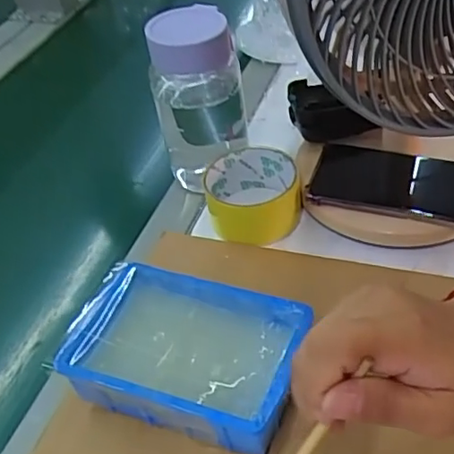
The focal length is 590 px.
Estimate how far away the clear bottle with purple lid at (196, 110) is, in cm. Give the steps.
Endpoints: (165, 10), (203, 192)
Real size ≈ 16.5 cm
Size in pixels = √((203 − 165)² + (192 − 10)²) = 186 px
Distance = focal length × real size / size in pixels = 590 × 16.5 / 186 = 52.3 cm
